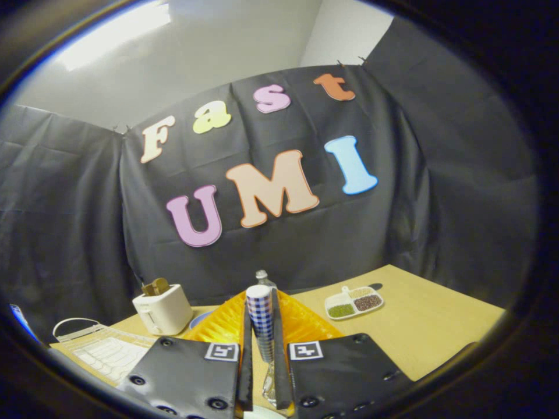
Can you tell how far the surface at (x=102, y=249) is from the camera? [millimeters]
645 mm
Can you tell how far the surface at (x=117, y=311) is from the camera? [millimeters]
562 mm
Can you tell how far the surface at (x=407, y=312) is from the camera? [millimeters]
295 mm
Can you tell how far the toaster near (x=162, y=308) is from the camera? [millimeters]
403 mm
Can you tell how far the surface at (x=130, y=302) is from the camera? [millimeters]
669 mm
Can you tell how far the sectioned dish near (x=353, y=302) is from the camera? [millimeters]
434 mm
